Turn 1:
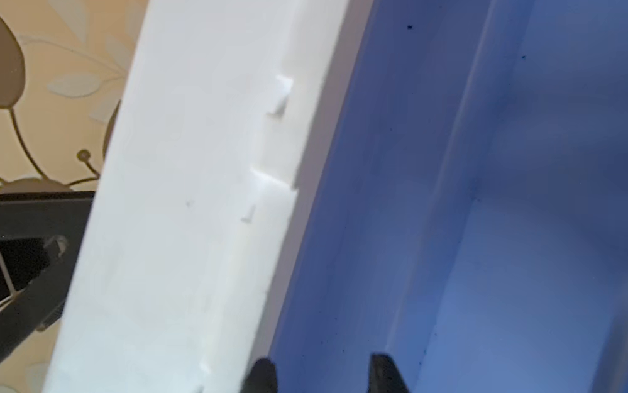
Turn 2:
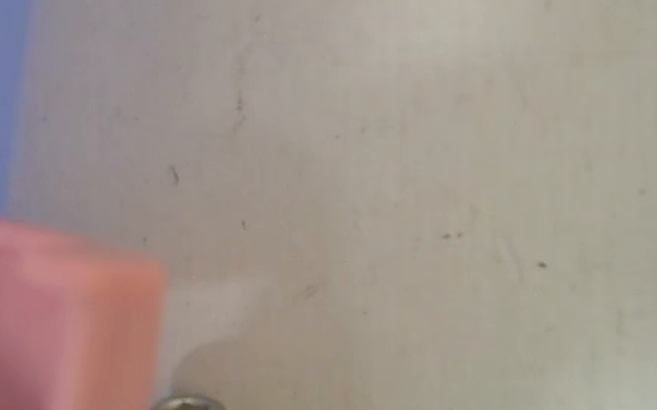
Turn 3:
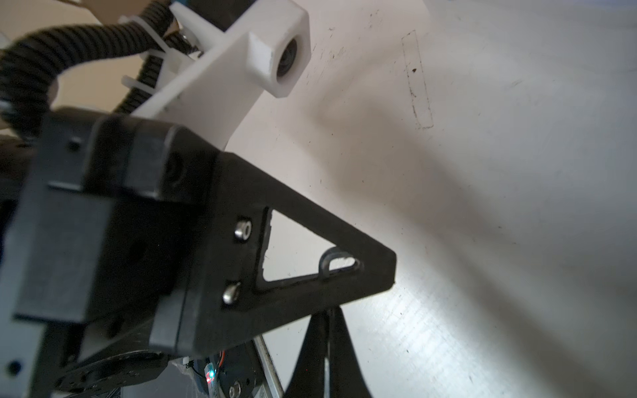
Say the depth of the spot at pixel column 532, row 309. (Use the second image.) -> approx. 10 centimetres
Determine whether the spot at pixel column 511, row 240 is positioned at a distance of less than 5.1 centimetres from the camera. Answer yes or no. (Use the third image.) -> no
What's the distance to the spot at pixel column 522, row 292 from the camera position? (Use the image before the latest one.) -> approx. 10 centimetres
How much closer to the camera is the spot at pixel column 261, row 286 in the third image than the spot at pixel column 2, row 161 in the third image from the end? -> 48 centimetres
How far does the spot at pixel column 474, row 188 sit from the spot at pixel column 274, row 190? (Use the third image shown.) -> approx. 12 centimetres
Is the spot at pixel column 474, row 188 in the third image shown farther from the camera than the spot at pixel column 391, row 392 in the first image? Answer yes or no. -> yes
